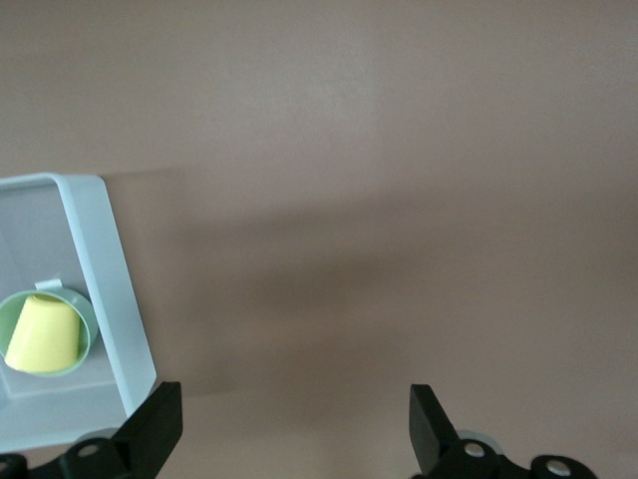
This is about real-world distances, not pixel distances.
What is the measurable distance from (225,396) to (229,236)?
0.257m

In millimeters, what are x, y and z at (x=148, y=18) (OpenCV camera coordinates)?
(-204, -264, 448)

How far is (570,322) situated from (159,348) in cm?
61.5

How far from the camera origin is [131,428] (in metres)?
0.115

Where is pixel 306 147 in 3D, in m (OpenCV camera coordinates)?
(-0.020, -0.123, 0.494)

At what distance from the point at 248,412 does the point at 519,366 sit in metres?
0.428

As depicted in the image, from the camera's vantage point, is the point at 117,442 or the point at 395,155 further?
the point at 395,155

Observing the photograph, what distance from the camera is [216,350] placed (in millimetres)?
571

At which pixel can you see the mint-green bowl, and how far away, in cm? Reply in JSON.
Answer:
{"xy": [84, 338], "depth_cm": 52.4}

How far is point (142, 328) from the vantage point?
1.775 ft

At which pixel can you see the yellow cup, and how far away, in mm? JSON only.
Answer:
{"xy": [44, 335], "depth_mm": 480}

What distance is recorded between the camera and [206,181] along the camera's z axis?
50.2 cm

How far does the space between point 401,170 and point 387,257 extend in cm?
12.2

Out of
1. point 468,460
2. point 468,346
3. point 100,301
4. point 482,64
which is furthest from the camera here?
point 468,346

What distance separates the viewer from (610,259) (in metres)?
0.550

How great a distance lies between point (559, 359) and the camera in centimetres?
59.2

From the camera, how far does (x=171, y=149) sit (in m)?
0.490

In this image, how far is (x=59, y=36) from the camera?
45.0 centimetres

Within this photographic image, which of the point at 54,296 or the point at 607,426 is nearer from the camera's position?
the point at 54,296
